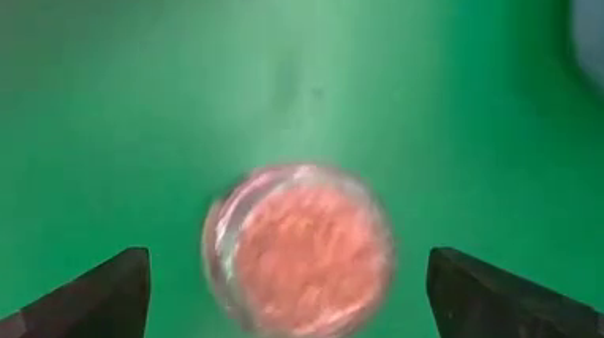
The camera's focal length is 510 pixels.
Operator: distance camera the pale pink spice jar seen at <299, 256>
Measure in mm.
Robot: 102
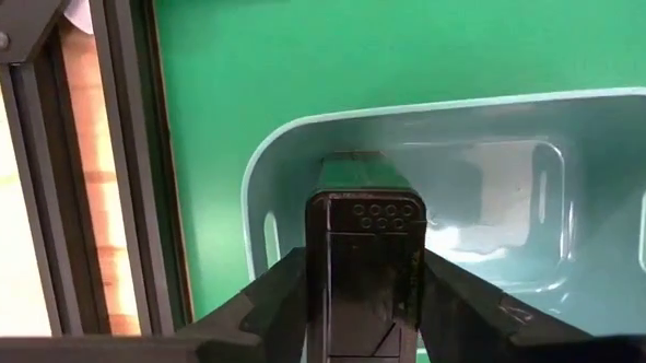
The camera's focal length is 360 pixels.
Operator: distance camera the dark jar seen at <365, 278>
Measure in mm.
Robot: 92
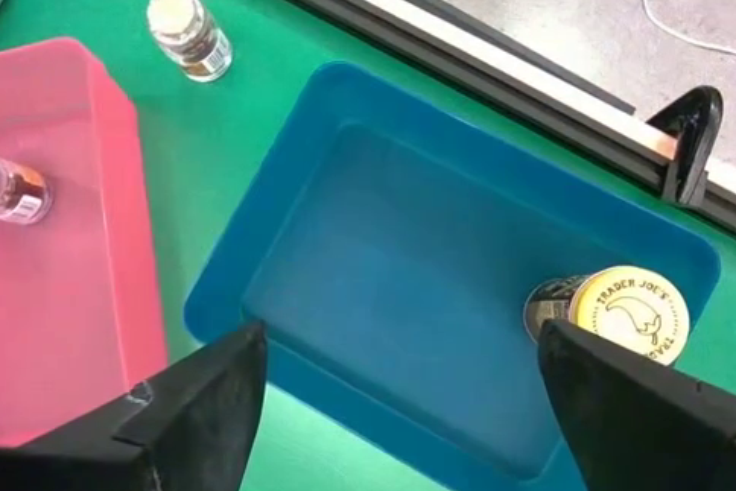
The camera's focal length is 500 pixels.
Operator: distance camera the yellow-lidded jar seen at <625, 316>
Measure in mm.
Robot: 224
